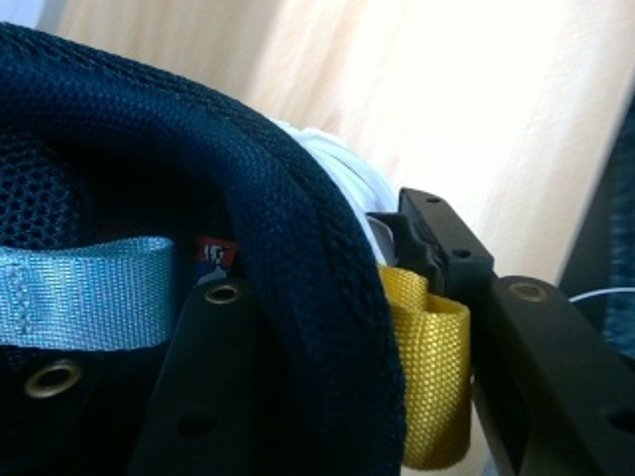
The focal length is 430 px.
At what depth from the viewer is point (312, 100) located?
185 millimetres

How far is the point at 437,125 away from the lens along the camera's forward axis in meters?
0.19

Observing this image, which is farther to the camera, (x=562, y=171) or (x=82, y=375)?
(x=562, y=171)

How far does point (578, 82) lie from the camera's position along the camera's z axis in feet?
0.64

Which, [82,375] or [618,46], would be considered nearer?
[82,375]

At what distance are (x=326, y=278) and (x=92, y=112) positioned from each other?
56mm

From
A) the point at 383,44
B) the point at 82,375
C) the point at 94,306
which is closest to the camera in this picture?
the point at 82,375

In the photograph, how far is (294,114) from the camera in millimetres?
185

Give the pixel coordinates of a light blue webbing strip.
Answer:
[30,290]

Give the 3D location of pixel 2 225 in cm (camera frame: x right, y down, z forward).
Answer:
(-6.5, -0.3, 9.0)

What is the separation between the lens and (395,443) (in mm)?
67

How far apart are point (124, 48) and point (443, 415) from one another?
0.600 ft

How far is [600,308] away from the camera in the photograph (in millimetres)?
243

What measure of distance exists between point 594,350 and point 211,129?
0.07 metres

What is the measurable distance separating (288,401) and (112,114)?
2.47 inches

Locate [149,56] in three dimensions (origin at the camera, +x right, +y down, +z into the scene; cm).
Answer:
(-7.0, -7.6, 17.9)

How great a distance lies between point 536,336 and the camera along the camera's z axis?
0.07 meters

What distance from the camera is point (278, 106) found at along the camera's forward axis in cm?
18.4
